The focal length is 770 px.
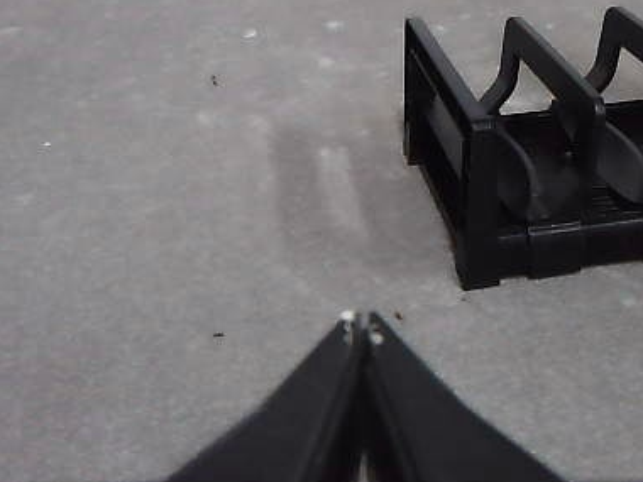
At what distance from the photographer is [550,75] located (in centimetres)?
33.3

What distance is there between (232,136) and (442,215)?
0.144 m

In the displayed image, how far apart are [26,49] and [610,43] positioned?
0.410m

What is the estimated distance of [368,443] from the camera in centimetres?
11.4

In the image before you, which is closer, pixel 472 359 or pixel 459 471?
pixel 459 471

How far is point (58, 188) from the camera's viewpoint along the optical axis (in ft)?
1.339

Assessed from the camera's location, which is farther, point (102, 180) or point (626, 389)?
point (102, 180)

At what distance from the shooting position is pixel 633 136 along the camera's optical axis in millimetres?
406

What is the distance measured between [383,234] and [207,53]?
25.5 centimetres

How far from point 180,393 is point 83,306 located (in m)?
0.070

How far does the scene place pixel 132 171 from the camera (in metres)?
0.419

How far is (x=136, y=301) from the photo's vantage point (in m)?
0.330

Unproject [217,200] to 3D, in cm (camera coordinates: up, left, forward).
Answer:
(2.1, 5.2, 39.1)

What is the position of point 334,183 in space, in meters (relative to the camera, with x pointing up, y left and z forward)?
(0.030, -0.007, 0.398)

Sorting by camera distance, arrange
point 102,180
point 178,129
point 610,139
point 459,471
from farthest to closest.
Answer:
point 178,129 → point 102,180 → point 610,139 → point 459,471

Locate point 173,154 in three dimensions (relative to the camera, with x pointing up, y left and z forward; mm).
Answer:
(48, 82, 431)

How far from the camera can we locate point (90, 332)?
31.8 centimetres

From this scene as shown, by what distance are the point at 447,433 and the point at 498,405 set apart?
0.194 m

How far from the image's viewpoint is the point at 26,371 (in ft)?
0.995

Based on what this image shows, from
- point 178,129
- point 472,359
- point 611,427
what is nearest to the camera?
point 611,427

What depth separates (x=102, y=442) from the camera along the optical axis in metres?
0.274

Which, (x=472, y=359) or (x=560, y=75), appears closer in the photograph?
(x=472, y=359)

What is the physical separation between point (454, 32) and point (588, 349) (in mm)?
330
